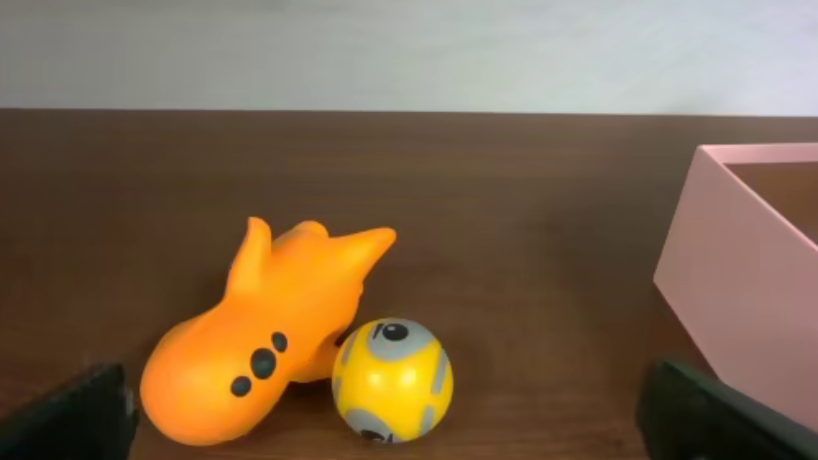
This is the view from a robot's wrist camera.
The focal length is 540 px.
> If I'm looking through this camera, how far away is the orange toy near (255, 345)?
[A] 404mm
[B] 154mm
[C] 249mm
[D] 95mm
C
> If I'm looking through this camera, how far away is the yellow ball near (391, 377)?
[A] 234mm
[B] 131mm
A
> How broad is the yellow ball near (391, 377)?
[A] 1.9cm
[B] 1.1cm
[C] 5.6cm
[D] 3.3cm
C
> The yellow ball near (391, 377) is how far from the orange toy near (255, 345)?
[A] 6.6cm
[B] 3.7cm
A
